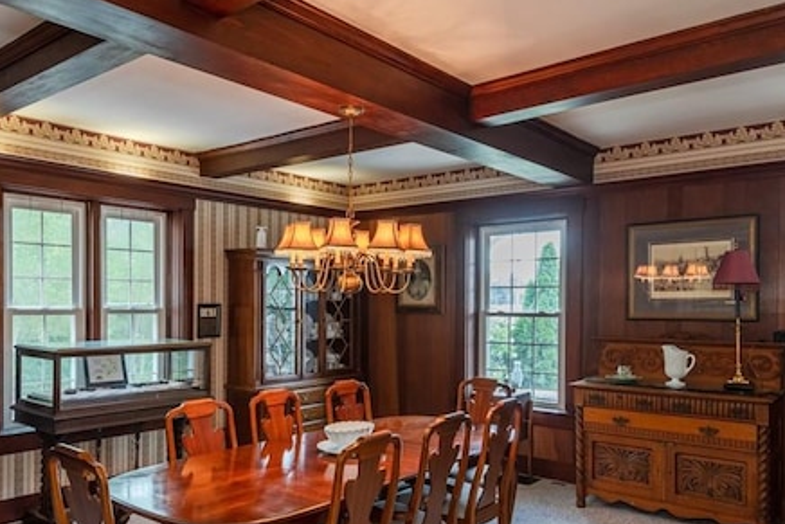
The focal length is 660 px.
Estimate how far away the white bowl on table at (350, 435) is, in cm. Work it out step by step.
Edges: (328, 442), (371, 421)
Real size ≈ 24.9 cm
Apparent size = √((371 - 328)² + (442 - 421)²) = 48 px
Depth = focal length · real size / apparent size = 660 · 24.9 / 48 = 342.4 cm
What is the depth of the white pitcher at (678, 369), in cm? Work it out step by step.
Edges: (675, 345), (675, 389)
Real size ≈ 30.8 cm
Apparent size = 389 - 345 = 44 px
Depth = focal length · real size / apparent size = 660 · 30.8 / 44 = 462.0 cm
